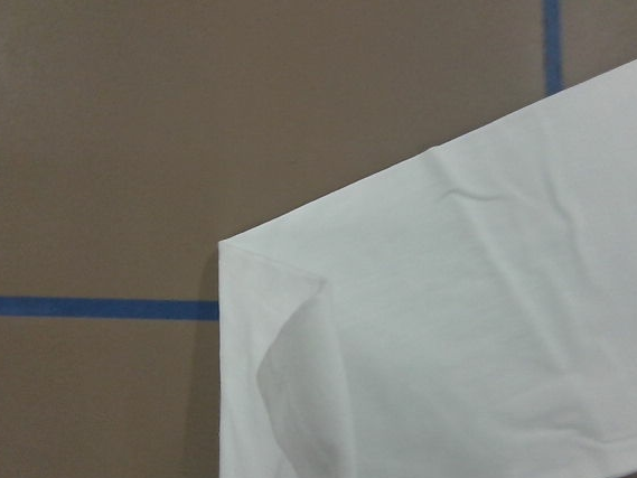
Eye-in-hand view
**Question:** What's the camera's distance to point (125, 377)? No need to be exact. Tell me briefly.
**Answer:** Depth: 278 mm.

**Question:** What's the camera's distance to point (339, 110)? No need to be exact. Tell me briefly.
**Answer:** Depth: 307 mm.

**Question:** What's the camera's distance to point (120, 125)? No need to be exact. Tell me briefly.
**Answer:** Depth: 297 mm.

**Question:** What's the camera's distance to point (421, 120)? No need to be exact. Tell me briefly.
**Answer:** Depth: 310 mm.

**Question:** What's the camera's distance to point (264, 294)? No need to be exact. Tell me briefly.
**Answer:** Depth: 285 mm.

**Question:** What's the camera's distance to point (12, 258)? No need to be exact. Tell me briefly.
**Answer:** Depth: 285 mm.

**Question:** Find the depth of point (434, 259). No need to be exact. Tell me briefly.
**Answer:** 299 mm.

